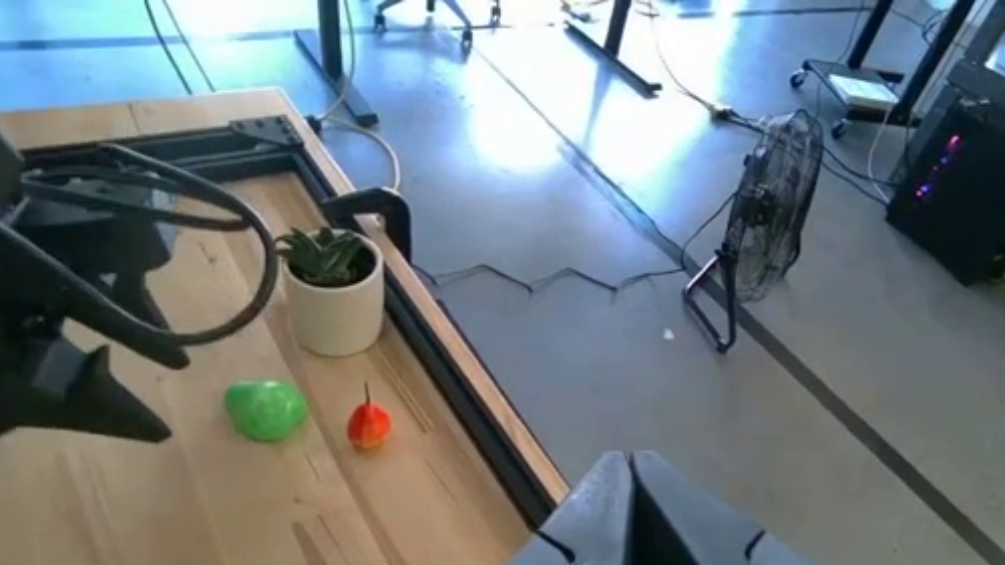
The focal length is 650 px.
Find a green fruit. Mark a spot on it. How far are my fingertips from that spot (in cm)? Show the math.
Where the fingertips would meet: at (638, 474), depth ≈ 10.9 cm
Green fruit: at (266, 411), depth ≈ 46.8 cm
Ahead = object depth - fingertip depth = 46.8 - 10.9 = 35.9 cm
Right of the fingertips ≈ -23.4 cm
Down from the fingertips ≈ 1.6 cm
Distance = sqrt(ahead^2 + right^2 + down^2) = sqrt(35.9^2 + (-23.4)^2 + 1.6^2) = 42.9 cm
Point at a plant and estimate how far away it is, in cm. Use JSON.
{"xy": [332, 276], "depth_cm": 50.3}
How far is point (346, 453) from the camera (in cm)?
47.7
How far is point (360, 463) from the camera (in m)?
0.47
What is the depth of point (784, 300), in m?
2.20
